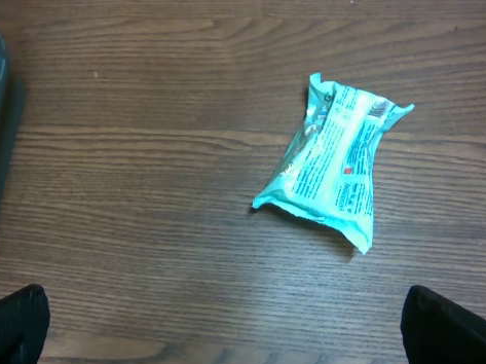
the teal packet at (320,188) forward separation from the jaw tips along the gripper's axis (inches): 5.0
the teal packet at (320,188) left-right relation to gripper: right
